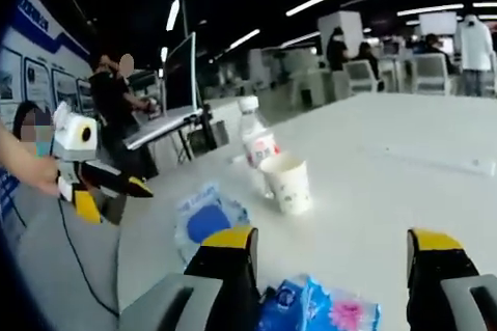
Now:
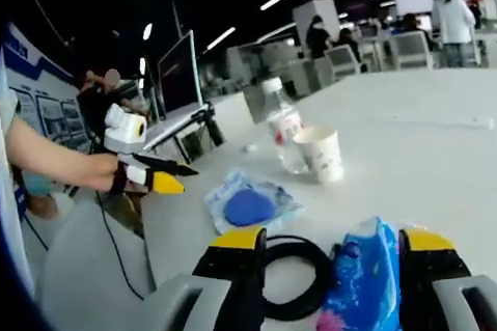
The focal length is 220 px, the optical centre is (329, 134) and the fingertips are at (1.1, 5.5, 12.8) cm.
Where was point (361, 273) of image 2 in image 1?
[283, 325]
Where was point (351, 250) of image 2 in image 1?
[283, 297]
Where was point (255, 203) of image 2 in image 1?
[216, 223]
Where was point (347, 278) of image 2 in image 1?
[270, 327]
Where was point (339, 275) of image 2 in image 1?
[264, 322]
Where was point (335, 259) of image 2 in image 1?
[264, 305]
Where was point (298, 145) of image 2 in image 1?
[263, 172]
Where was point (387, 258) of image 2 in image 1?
[304, 321]
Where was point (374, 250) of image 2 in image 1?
[299, 308]
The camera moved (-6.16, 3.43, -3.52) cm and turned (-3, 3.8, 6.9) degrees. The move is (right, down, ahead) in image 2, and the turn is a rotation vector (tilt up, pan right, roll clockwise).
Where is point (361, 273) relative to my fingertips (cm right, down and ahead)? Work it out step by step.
Match in image 1: (283, 325)
Lens distortion: too large to triangulate
Depth ≈ 17.9 cm
Right of the camera ≈ 3.1 cm
Down from the camera ≈ 13.4 cm
Offset = (right, down, depth) - fingertips = (3.1, 13.4, 17.9) - (1.1, 5.5, 12.8) = (2.0, 7.9, 5.1) cm
If I closed now, would that point be between the fingertips? no
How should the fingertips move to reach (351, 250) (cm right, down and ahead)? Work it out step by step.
Match in image 1: (283, 297)
Lens distortion: too large to triangulate
Depth ≈ 21.0 cm
Right of the camera ≈ 2.4 cm
Down from the camera ≈ 12.4 cm
Offset = (right, down, depth) - fingertips = (2.4, 12.4, 21.0) - (1.1, 5.5, 12.8) = (1.3, 6.9, 8.2) cm
If I closed now, would that point be between the fingertips? no
